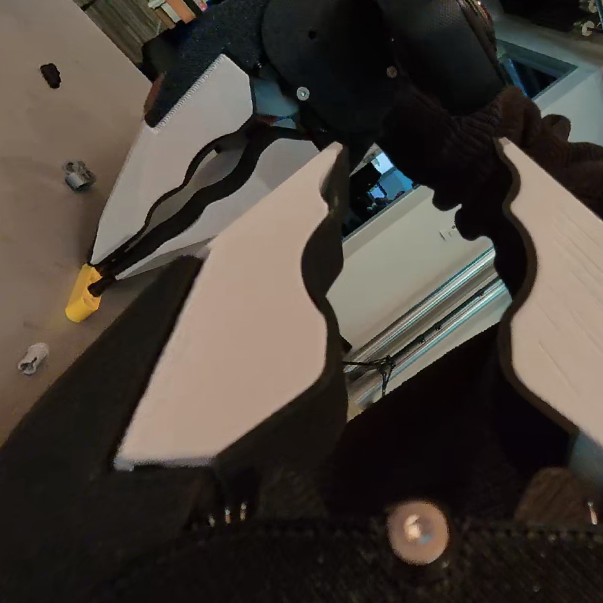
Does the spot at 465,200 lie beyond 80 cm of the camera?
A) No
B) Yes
A) No
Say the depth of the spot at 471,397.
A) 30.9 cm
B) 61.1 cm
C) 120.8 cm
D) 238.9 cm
A) 30.9 cm
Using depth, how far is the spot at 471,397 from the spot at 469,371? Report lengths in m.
0.025 m
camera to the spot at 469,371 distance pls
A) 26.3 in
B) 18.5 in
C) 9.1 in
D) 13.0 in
D) 13.0 in
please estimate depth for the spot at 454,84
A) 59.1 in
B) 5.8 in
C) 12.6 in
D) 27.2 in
B) 5.8 in
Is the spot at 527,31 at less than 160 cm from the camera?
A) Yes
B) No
B) No
